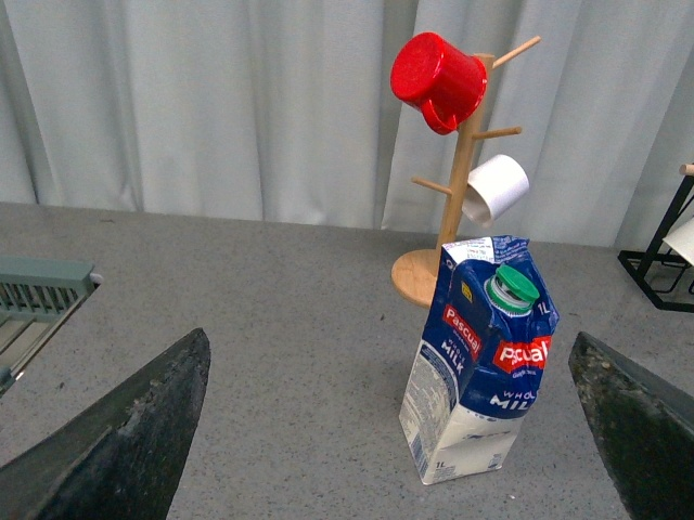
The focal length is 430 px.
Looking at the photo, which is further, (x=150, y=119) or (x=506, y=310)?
(x=150, y=119)

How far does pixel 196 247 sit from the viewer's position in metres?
0.640

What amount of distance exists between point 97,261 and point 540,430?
0.588 meters

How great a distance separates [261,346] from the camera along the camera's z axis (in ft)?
1.577

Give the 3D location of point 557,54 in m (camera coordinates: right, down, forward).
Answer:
(0.275, -0.275, 0.556)

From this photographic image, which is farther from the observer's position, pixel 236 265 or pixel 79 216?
pixel 79 216

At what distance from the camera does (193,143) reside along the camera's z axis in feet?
2.141

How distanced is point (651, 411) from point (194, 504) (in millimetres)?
348

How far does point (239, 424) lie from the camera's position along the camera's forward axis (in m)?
0.396

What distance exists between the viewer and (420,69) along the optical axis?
403mm

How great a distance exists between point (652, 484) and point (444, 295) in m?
0.233

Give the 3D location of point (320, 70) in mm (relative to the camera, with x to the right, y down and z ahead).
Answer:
(-35, -268, 589)

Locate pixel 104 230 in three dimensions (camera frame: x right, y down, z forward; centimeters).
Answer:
(-37.4, -5.7, 66.7)

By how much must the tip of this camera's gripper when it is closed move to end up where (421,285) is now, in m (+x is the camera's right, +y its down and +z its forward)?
(0.090, 0.006, 0.474)

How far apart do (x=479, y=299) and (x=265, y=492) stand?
0.759ft

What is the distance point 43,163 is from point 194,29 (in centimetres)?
34.9

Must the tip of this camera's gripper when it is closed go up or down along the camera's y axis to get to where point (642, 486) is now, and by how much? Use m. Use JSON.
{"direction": "down", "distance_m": 0.022}

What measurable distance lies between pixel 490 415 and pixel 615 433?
0.221m

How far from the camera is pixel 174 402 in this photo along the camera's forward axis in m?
0.082

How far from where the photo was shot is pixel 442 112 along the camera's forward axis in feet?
1.384

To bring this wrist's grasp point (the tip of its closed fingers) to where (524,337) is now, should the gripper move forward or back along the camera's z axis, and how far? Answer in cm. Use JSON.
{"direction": "forward", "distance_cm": 16.5}

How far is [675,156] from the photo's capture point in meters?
0.650

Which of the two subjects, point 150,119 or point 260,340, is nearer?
point 260,340

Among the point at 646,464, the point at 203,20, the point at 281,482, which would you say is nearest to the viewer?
the point at 646,464

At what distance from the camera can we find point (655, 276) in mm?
640

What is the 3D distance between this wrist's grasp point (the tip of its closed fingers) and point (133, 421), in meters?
0.055

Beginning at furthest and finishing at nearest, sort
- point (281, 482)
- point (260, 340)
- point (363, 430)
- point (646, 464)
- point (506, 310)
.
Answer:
point (260, 340) > point (363, 430) > point (281, 482) > point (506, 310) > point (646, 464)
